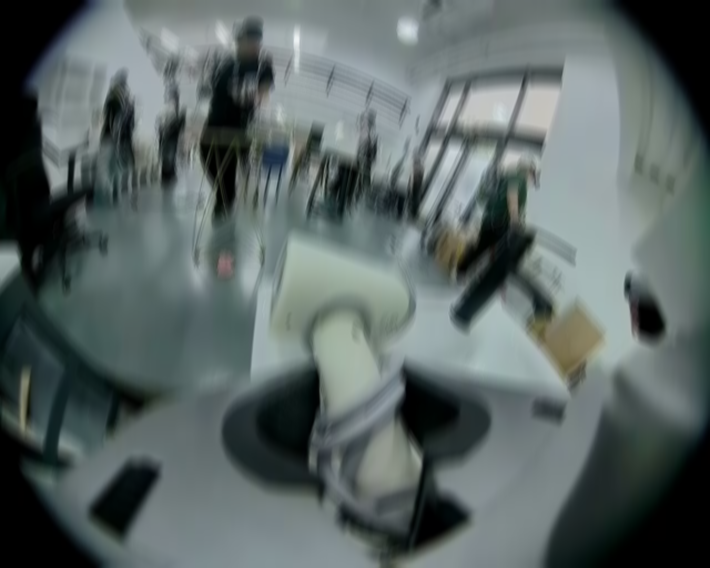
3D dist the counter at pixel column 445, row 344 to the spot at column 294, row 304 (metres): 0.20
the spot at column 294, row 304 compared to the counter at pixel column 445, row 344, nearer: spot at column 294, row 304
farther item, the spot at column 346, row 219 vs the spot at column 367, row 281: spot at column 346, row 219
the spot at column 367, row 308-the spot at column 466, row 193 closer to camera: spot at column 367, row 308
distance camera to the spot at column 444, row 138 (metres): 3.10
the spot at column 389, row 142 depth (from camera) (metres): 4.74
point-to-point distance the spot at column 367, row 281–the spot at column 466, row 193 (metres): 3.99
